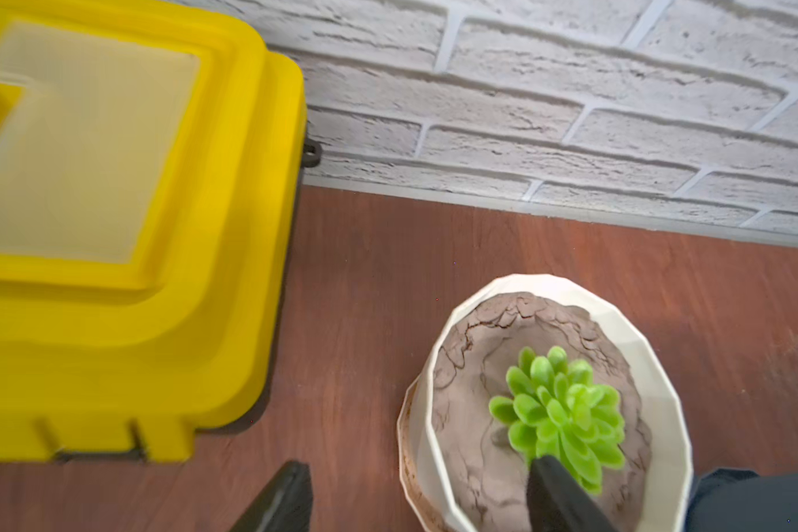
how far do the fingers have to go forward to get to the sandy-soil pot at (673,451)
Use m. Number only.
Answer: 0.078
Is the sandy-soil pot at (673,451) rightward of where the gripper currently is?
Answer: Yes.
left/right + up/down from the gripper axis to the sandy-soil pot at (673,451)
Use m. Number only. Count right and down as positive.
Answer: 0.134, 0.095
